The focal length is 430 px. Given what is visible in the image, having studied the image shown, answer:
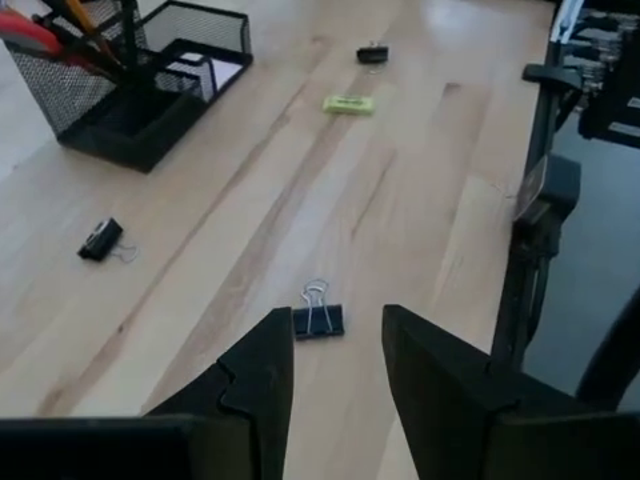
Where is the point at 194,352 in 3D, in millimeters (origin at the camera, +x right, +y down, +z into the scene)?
(-82, 73, 275)

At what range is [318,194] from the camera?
1.201 ft

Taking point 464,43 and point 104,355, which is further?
point 464,43

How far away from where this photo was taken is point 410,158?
0.398 meters

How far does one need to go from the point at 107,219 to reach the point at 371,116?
0.265 meters

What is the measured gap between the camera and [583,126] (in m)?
0.710

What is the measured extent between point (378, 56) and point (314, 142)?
15.8cm

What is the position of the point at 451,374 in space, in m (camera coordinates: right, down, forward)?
(0.021, 0.022, 0.070)

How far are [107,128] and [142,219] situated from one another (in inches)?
4.53

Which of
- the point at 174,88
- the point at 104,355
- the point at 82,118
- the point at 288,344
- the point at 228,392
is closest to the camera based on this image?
the point at 228,392

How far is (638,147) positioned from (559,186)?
0.520m

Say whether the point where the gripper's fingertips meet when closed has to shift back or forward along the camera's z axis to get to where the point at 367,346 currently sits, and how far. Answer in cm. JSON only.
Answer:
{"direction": "forward", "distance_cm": 17.2}

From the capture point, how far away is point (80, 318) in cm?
28.6

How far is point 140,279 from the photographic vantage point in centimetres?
30.8

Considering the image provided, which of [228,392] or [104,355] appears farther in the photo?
[104,355]

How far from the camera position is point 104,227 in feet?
1.052

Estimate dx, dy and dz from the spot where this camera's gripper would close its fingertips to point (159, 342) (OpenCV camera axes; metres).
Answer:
(-0.110, 0.047, 0.168)

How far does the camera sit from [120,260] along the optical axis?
31.7 cm

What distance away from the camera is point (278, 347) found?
80mm

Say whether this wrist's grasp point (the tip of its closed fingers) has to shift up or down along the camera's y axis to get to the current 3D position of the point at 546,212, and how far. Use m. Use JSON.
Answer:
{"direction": "up", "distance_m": 0.039}

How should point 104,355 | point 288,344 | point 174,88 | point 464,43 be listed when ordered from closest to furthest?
point 288,344 → point 104,355 → point 174,88 → point 464,43

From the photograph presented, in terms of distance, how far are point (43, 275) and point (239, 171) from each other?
0.176m

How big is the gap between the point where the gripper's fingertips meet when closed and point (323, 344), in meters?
0.178

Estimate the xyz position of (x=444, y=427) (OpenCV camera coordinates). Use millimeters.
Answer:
(21, 31, 73)

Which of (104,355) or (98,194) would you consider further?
(98,194)

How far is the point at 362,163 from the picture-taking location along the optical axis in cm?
39.1

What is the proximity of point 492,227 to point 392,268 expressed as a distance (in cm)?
9.3
